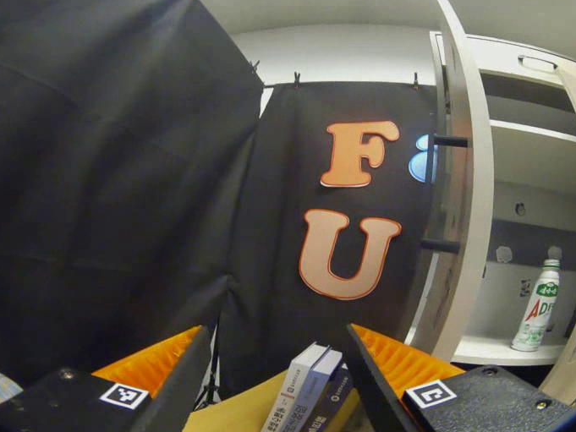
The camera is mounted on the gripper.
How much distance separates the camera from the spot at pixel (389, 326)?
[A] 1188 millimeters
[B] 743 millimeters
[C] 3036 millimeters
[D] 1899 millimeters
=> B
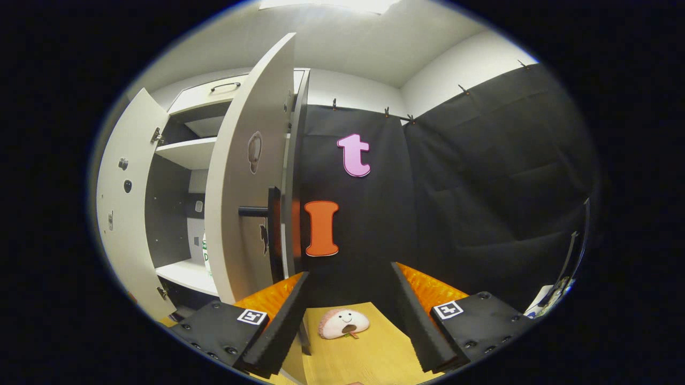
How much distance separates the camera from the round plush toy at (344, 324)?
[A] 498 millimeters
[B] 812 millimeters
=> A
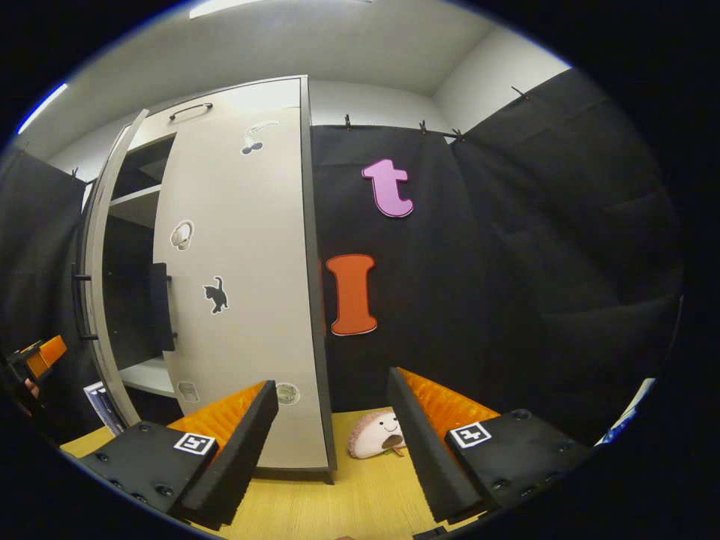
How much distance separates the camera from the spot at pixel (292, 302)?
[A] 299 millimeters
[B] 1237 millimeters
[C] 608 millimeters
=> A
